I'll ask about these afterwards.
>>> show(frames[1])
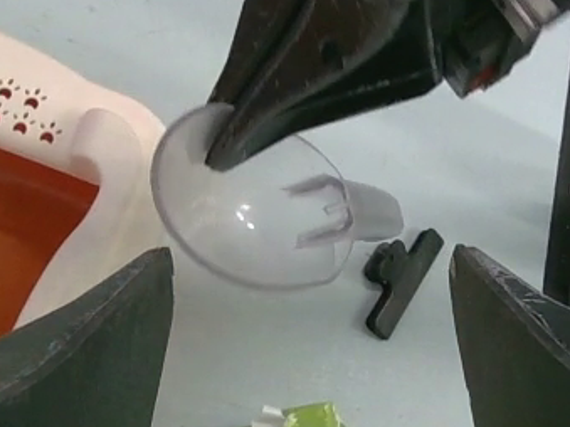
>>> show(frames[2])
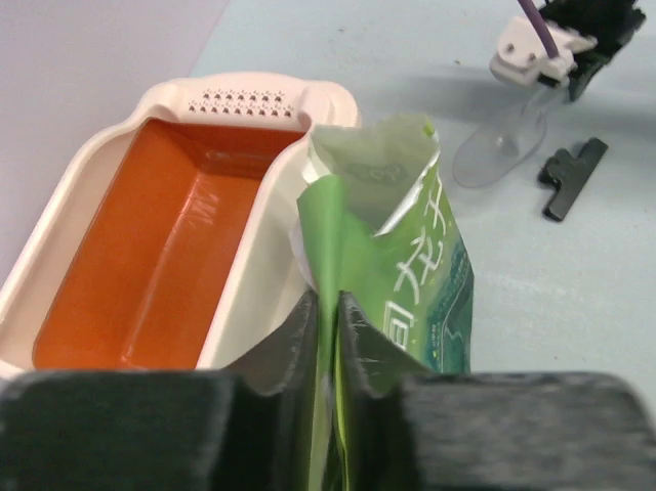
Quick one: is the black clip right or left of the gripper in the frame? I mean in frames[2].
Right.
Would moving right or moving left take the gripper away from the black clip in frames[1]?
Left.
